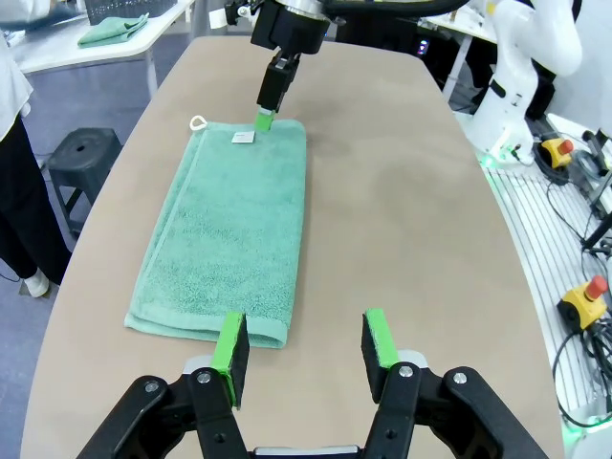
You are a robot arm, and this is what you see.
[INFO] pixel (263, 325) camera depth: 32.7 cm.
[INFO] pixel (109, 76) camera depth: 228.9 cm.
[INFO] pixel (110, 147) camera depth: 116.7 cm.
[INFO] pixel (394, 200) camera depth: 47.1 cm.
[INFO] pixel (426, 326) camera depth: 35.9 cm.
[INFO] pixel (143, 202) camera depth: 42.3 cm.
